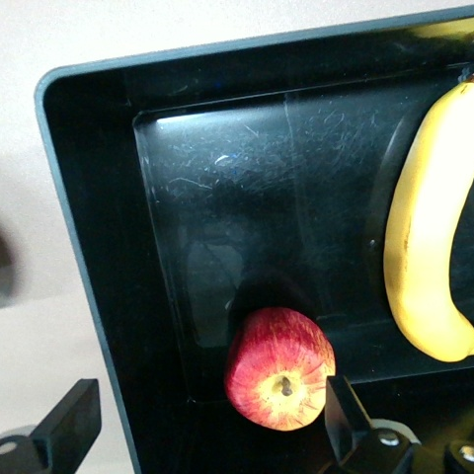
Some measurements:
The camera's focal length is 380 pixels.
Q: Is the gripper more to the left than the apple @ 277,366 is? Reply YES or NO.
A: YES
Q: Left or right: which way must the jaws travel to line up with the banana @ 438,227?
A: Should be right.
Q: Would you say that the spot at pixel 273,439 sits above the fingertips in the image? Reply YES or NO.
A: NO.
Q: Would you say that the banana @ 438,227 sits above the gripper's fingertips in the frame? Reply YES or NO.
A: YES.
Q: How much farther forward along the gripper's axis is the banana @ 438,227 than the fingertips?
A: 7.1 centimeters along the approach axis.
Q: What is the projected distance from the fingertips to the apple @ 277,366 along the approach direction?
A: 5.6 centimeters in the pointing direction.
